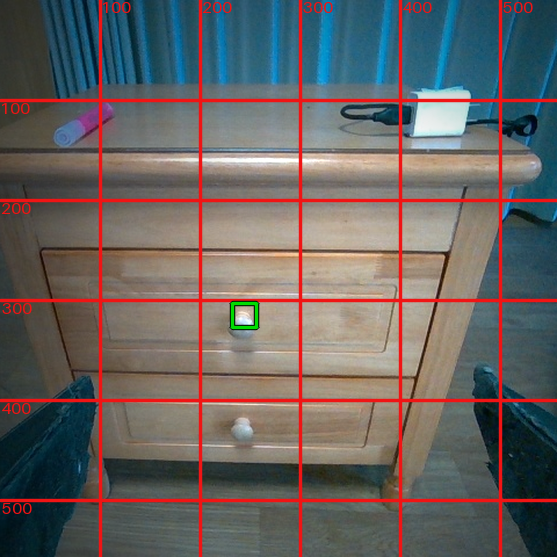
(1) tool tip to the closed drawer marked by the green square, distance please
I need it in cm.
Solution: roughly 35.3 centimeters
